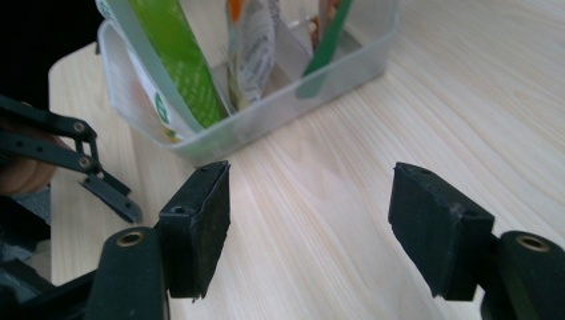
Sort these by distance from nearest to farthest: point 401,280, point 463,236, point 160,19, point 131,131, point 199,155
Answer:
point 463,236 → point 401,280 → point 160,19 → point 199,155 → point 131,131

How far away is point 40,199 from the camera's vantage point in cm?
114.5

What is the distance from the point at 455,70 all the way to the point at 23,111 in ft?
1.09

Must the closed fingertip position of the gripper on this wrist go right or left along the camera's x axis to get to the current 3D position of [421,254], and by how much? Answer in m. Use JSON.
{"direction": "right", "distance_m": 0.031}

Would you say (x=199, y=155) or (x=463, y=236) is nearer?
(x=463, y=236)

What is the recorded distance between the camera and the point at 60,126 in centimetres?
17.2

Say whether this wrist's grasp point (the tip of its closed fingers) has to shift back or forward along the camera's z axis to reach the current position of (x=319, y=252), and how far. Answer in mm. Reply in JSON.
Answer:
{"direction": "forward", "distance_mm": 99}

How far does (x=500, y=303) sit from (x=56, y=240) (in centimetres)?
33.2

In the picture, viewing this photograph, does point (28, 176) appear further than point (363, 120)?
No

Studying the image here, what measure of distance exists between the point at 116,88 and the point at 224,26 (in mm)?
144

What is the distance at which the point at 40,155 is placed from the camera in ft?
0.55

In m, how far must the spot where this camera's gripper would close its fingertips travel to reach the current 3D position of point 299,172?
0.14

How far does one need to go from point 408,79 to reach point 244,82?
15.5 centimetres

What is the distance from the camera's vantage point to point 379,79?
279 millimetres

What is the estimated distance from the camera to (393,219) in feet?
0.33

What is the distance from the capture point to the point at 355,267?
0.20 m

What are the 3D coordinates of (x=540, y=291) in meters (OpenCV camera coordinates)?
(0.046, 0.023, 0.051)

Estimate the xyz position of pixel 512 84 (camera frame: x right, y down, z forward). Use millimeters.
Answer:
(196, -64, 245)

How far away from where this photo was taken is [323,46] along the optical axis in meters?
0.21

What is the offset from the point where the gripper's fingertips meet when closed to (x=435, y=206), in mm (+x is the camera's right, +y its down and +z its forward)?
(32, 6, -36)

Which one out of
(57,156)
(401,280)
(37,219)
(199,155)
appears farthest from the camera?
(37,219)

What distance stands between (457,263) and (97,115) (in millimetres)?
387

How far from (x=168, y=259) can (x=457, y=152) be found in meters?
0.23

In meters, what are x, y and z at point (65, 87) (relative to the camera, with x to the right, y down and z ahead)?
(-0.290, -0.098, 0.386)

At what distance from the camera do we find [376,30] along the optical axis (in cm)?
27.7

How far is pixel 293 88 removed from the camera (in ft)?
0.75

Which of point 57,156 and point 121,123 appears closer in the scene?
point 57,156
